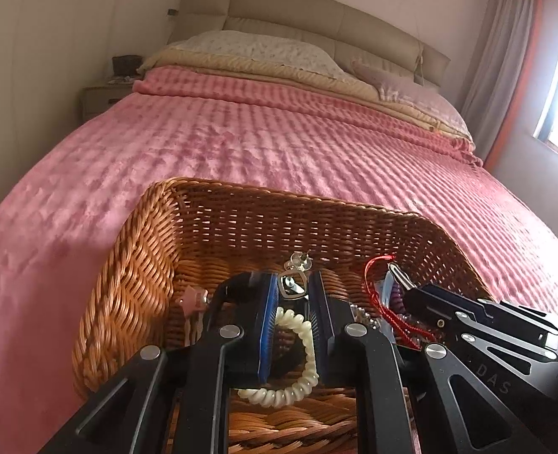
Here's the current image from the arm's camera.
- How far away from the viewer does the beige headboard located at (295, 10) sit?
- Roughly 43.6in.
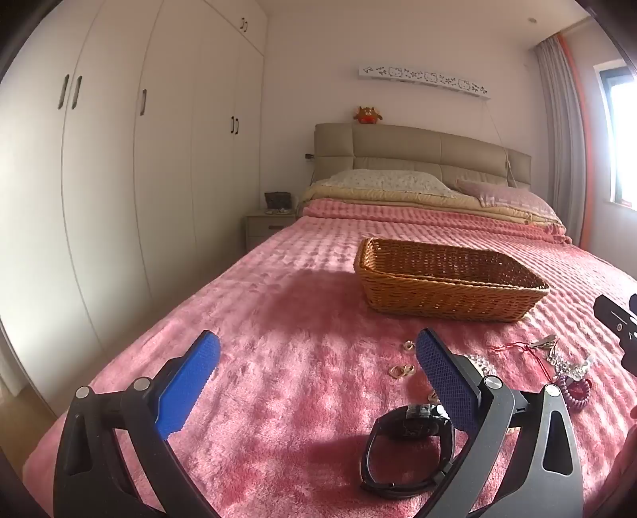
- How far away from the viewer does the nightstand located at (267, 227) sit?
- Roughly 68.9in.
